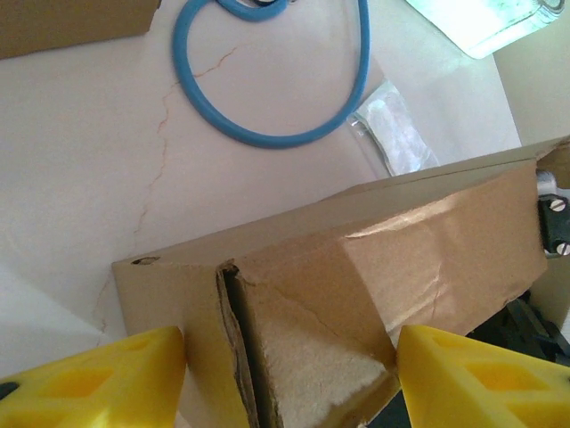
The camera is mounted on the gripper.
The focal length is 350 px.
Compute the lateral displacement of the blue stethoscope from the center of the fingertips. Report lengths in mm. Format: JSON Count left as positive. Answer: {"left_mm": 70}
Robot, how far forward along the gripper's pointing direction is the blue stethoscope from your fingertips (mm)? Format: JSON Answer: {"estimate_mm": 174}
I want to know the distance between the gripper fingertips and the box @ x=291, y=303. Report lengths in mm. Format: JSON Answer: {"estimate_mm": 18}
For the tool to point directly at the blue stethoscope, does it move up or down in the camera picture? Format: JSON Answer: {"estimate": "up"}
